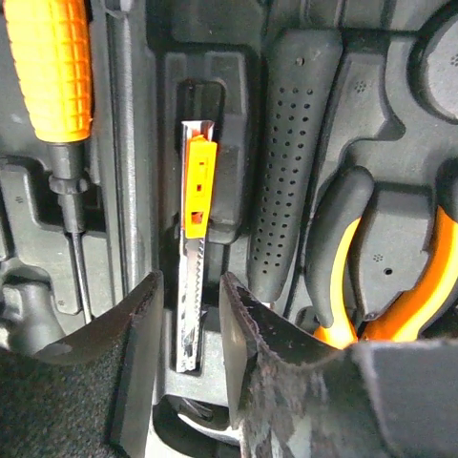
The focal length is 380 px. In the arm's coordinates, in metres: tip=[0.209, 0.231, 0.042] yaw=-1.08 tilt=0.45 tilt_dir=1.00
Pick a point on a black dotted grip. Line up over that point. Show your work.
Black dotted grip: pixel (304, 57)
Spot straight below the gripper: (195, 267)
Offset right in the image ~ 0.034 m
Offset up in the image ~ 0.081 m
Image right, in the arm's axes = (cos(yaw), sin(yaw)) = (cos(-1.08), sin(-1.08)) = (0.471, -0.882)
Image up, in the arm's axes = (-sin(yaw), cos(yaw)) = (0.882, 0.471)
Move = offset right * image right + offset up * image up = 0.034 * (0.471, -0.882) + 0.081 * (0.882, 0.471) = (0.087, 0.008) m
Target = tip + move = (0.209, 0.231) + (0.087, 0.008) = (0.296, 0.239) m
Length of the move = sqrt(0.087**2 + 0.008**2) = 0.087 m
Lined up already (within 0.02 m)? 0.087 >= 0.02, so no
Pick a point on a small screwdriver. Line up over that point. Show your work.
Small screwdriver: pixel (48, 31)
Spot straight below the gripper: (195, 267)
Offset right in the image ~ -0.047 m
Offset up in the image ~ 0.089 m
Image right, in the arm's axes = (cos(yaw), sin(yaw)) = (cos(-1.08), sin(-1.08)) = (0.471, -0.882)
Image up, in the arm's axes = (-sin(yaw), cos(yaw)) = (0.882, 0.471)
Move = offset right * image right + offset up * image up = -0.047 * (0.471, -0.882) + 0.089 * (0.882, 0.471) = (0.056, 0.083) m
Target = tip + move = (0.209, 0.231) + (0.056, 0.083) = (0.265, 0.314) m
Length of the move = sqrt(0.056**2 + 0.083**2) = 0.100 m
Lined up already (within 0.02 m)? 0.100 >= 0.02, so no
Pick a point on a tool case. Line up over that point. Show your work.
Tool case: pixel (348, 107)
Spot straight below the gripper: (195, 267)
Offset right in the image ~ 0.051 m
Offset up in the image ~ 0.066 m
Image right, in the arm's axes = (cos(yaw), sin(yaw)) = (cos(-1.08), sin(-1.08)) = (0.471, -0.882)
Image up, in the arm's axes = (-sin(yaw), cos(yaw)) = (0.882, 0.471)
Move = offset right * image right + offset up * image up = 0.051 * (0.471, -0.882) + 0.066 * (0.882, 0.471) = (0.082, -0.014) m
Target = tip + move = (0.209, 0.231) + (0.082, -0.014) = (0.291, 0.217) m
Length of the move = sqrt(0.082**2 + (-0.014)**2) = 0.083 m
Lined up already (within 0.02 m)? 0.083 >= 0.02, so no
